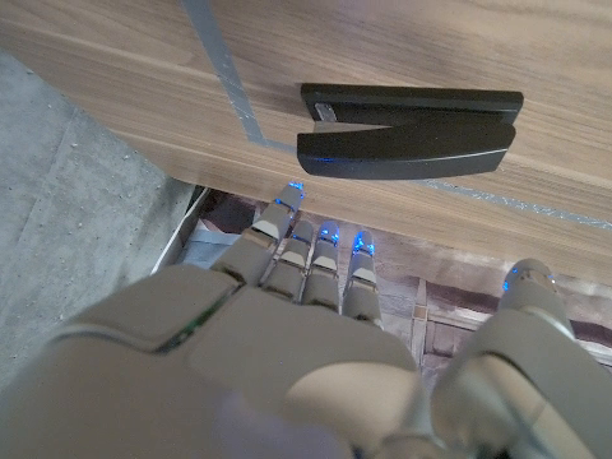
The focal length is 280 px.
How far back from the lens is point (496, 125)?
16.7 centimetres
how far away is point (172, 250) from the camera in this shot
54.9 centimetres
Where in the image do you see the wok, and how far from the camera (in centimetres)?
not in this picture
Does the photo show a stapler? Return a boolean.
true
